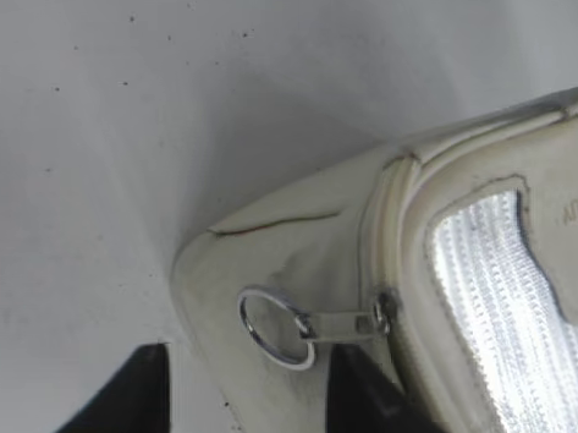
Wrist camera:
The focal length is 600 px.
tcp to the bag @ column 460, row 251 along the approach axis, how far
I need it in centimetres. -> 5.1
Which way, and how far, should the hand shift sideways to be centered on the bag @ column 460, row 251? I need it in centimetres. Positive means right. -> +5.8
